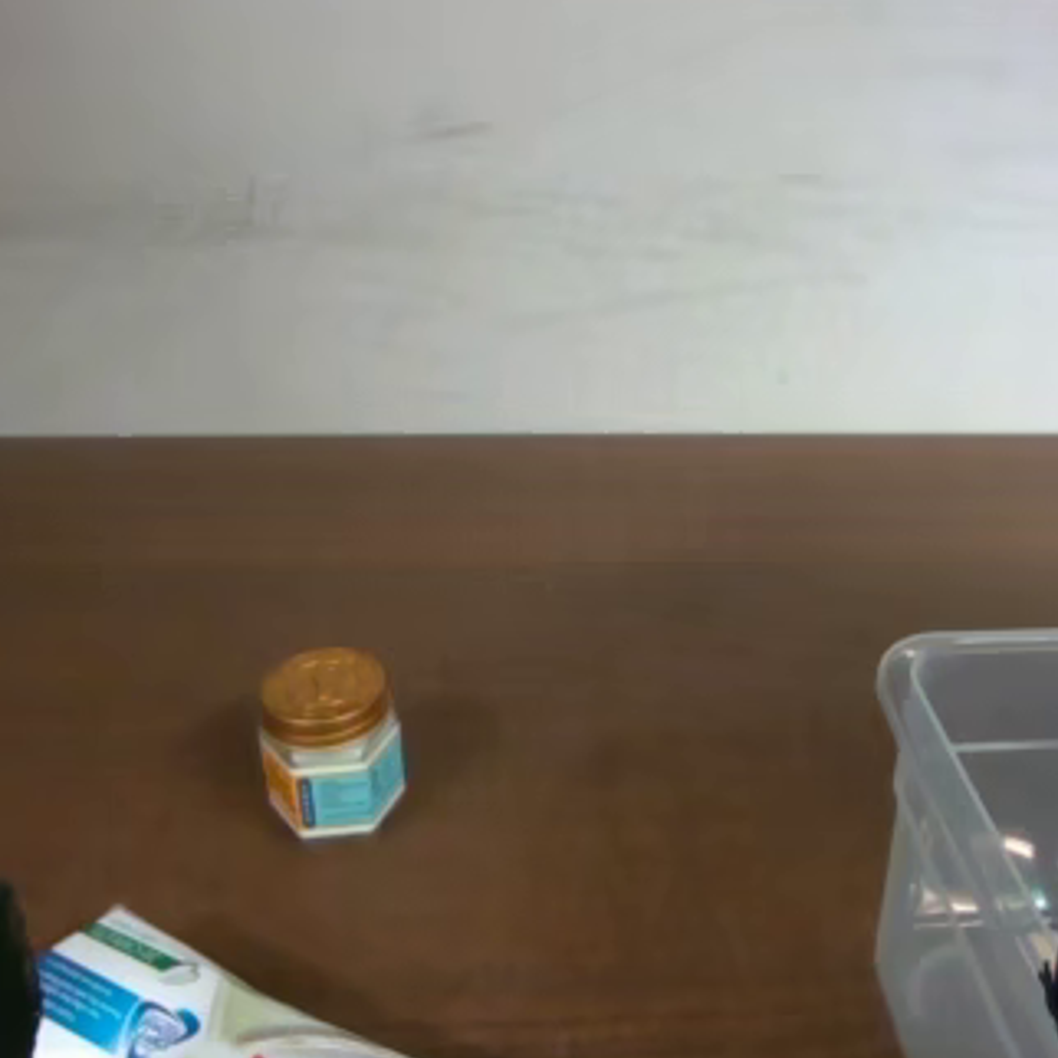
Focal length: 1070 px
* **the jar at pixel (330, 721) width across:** 4 cm
